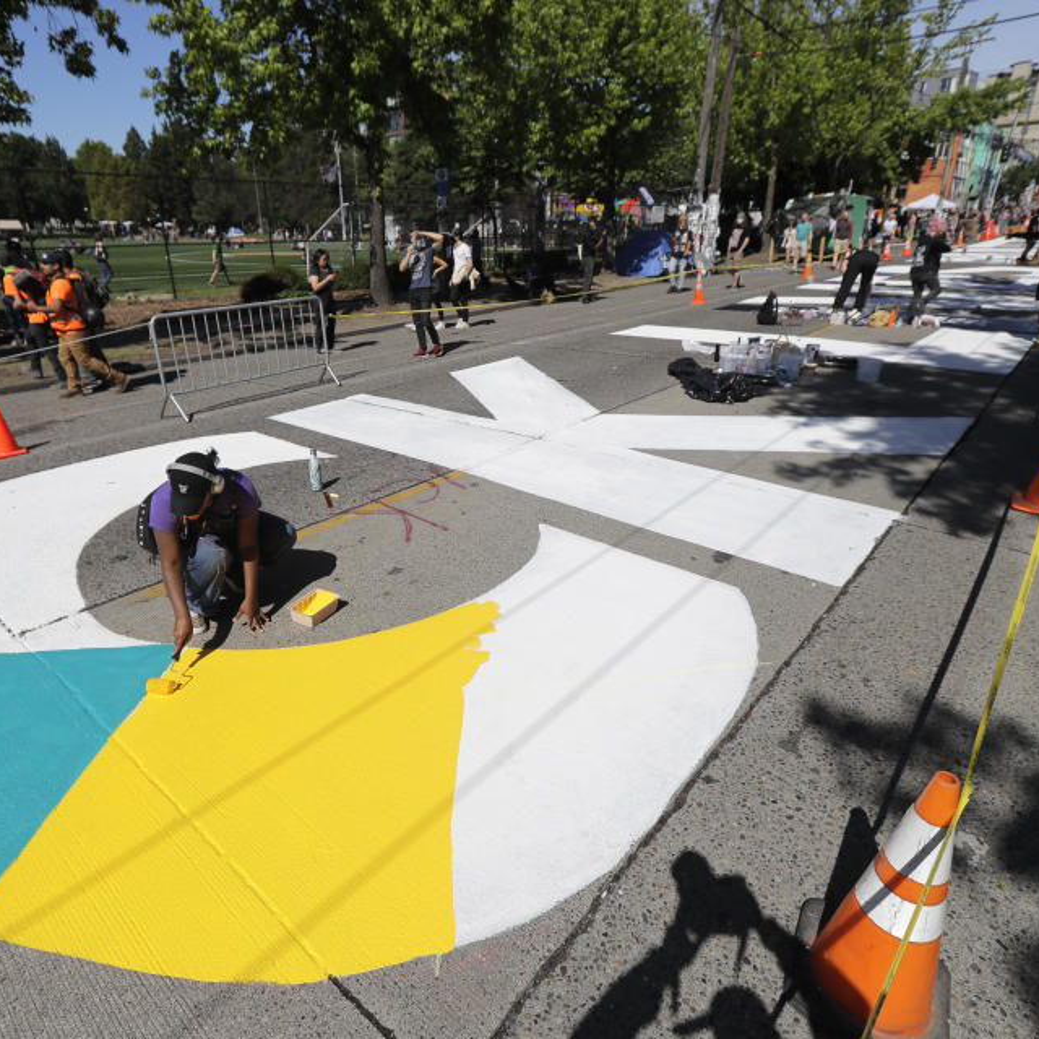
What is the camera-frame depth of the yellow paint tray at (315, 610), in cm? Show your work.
Opposite edges: (292, 621), (337, 594)
Real size across the line of sight ≈ 30.5 cm
Size in pixels = √((337 − 292)² + (621 − 594)²) = 52 px
Focal length ≈ 700 px
Distance = focal length × real size ÷ size in pixels = 700 × 30.5 ÷ 52 = 410.6 cm
